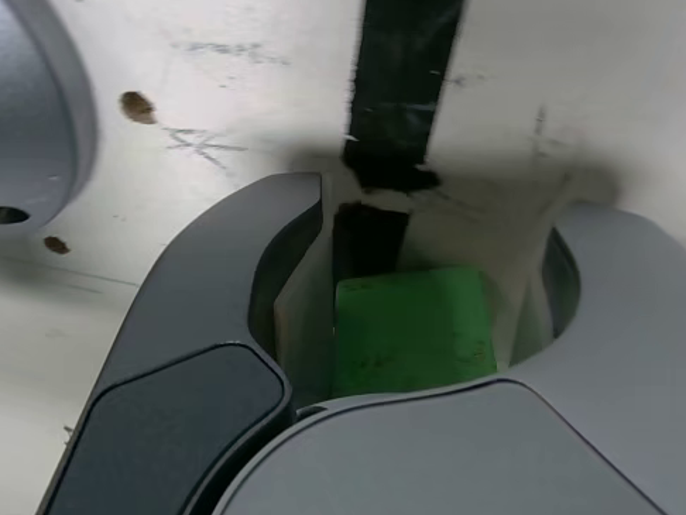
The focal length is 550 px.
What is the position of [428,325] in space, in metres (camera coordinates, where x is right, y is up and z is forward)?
(0.021, -0.017, 0.137)

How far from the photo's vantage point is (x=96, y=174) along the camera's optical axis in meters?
0.152

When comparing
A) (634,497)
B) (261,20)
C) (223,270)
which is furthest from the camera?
(261,20)

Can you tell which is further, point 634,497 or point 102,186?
point 102,186

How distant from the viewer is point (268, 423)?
66 mm

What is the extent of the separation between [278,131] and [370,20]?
3.6 centimetres

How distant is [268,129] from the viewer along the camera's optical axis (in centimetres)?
13.4

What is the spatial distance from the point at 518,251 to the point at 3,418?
0.297 m

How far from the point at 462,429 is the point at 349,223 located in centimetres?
9.5

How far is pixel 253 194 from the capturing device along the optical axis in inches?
4.25

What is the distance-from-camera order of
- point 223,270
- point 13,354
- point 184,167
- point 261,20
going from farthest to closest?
1. point 13,354
2. point 184,167
3. point 261,20
4. point 223,270

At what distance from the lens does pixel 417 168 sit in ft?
0.443

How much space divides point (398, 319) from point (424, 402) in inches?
2.96

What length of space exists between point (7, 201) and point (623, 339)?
145 millimetres

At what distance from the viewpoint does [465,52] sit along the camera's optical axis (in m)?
0.113

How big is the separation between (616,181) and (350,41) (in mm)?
70

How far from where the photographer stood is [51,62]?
11.9cm

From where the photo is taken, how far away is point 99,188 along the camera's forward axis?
0.512 feet

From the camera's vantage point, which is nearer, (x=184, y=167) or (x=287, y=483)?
(x=287, y=483)

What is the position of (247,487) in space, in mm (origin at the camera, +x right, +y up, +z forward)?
(-10, -24, 57)

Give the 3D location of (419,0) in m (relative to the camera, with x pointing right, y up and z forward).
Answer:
(0.015, 0.050, 0.107)

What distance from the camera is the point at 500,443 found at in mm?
59

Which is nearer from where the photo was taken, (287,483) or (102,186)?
(287,483)
